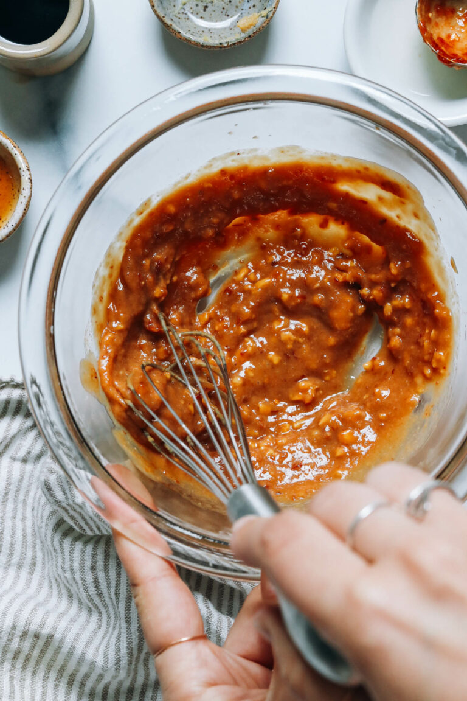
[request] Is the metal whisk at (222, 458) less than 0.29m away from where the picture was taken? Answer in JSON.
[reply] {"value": false}
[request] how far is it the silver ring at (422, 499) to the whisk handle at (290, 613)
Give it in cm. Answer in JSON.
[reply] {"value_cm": 6.7}
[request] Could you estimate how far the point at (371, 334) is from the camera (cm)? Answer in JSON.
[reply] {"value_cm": 58.3}
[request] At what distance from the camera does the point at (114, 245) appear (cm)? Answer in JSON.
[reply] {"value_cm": 52.8}
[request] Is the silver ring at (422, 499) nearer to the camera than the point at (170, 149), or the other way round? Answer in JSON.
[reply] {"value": "silver ring at (422, 499)"}
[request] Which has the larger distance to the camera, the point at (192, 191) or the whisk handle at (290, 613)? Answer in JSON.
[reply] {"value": "point at (192, 191)"}
